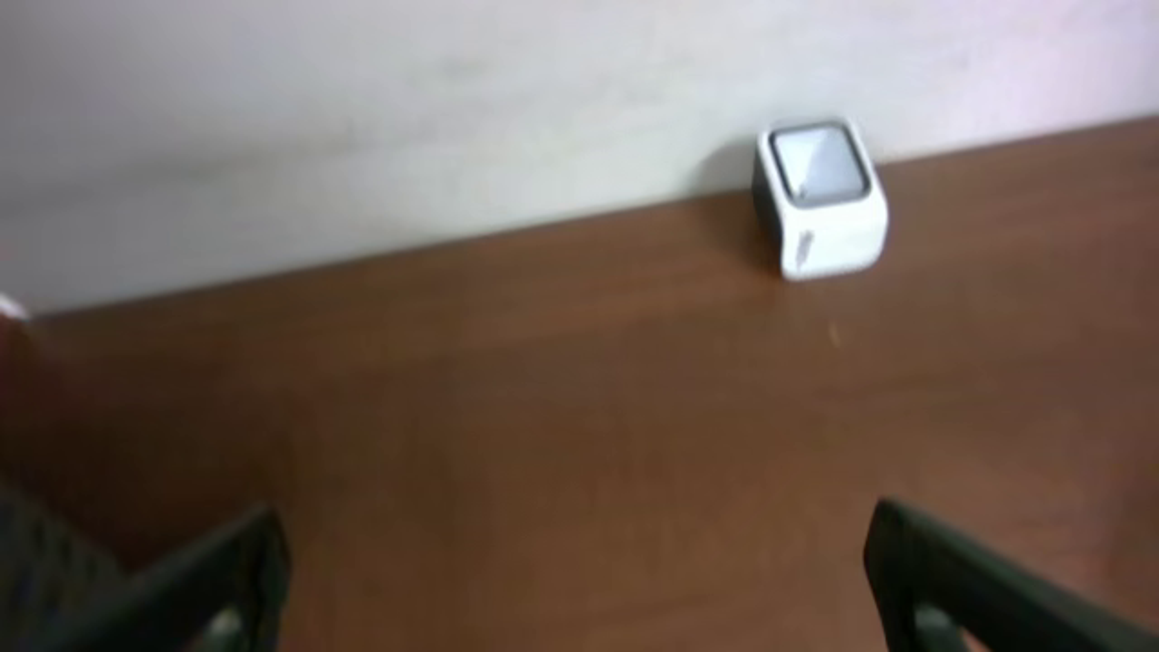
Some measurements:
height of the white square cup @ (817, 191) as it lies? I'd say 0.091 m.
